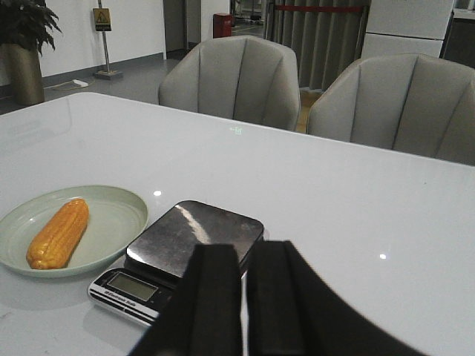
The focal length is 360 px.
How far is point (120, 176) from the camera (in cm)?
67.5
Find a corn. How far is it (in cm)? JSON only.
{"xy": [52, 248], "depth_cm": 42.8}
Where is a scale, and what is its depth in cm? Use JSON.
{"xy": [136, 287], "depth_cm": 40.3}
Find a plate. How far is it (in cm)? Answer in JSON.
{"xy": [117, 211], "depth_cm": 56.3}
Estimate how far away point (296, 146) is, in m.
0.83
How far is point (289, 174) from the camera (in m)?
0.70
